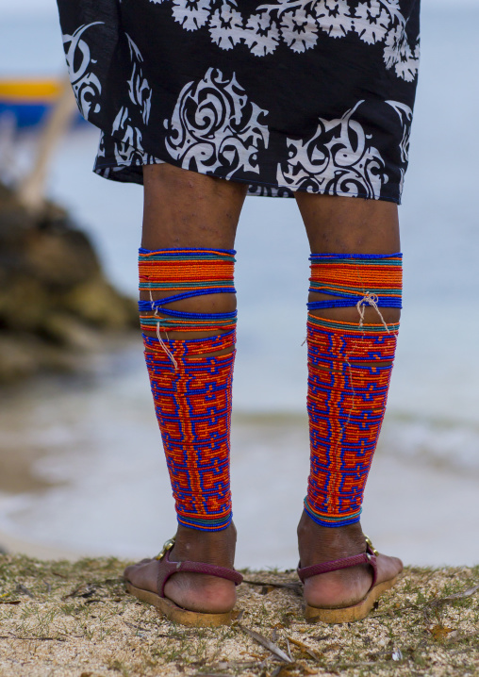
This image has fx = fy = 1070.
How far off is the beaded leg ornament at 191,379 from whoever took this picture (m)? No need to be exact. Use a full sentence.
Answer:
The distance from the camera to the beaded leg ornament at 191,379 is 1.03 meters.
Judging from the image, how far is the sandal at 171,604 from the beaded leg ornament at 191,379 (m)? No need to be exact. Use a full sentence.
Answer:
The estimated distance from the beaded leg ornament at 191,379 to the sandal at 171,604 is 0.24 meters.
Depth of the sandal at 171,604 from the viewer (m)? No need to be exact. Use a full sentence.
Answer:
The image puts the sandal at 171,604 at a depth of 1.08 meters.
